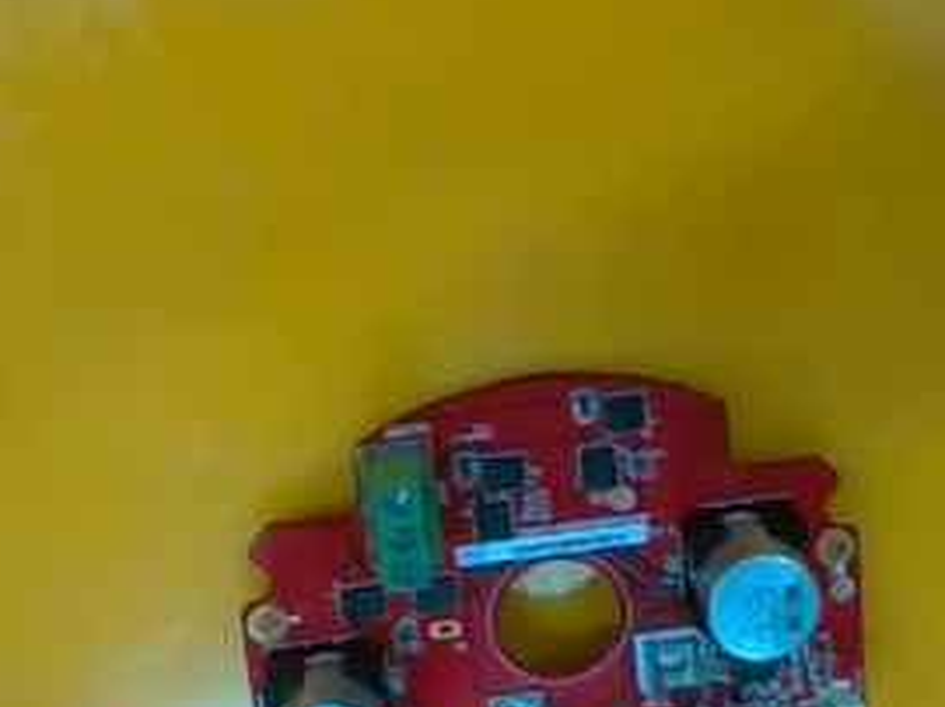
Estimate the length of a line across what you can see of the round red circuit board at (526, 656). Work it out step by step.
Physical span ≈ 9.2 cm
Endpoints: (246, 656), (862, 656)
Span in pixels = 862 − 246 = 616 px
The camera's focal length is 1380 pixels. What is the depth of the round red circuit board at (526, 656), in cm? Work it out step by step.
Depth = focal length × physical span ÷ span in pixels = 1380 × 9.2 ÷ 616 = 20.6 cm
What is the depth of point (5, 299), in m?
0.18
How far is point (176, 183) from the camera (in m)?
0.18
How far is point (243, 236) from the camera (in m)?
0.18
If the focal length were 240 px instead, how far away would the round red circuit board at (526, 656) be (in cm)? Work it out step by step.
Depth = focal length × physical span ÷ span in pixels = 240 × 9.2 ÷ 616 = 3.6 cm
